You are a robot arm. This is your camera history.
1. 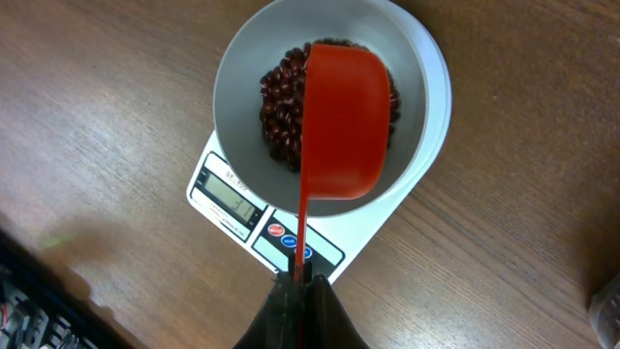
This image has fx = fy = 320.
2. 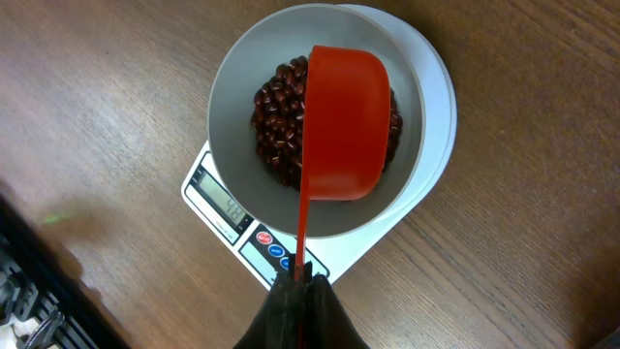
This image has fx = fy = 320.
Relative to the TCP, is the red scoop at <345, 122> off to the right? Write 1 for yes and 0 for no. 1
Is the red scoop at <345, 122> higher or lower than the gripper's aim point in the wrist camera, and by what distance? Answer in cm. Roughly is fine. From the hand camera's perspective, the red scoop at <345, 122> is offset from the gripper centerline by 5 centimeters up.
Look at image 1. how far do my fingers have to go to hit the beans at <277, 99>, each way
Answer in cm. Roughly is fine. Reaching the beans at <277, 99> means the fingers travel 2 centimeters to the left, 3 centimeters up and 14 centimeters forward.
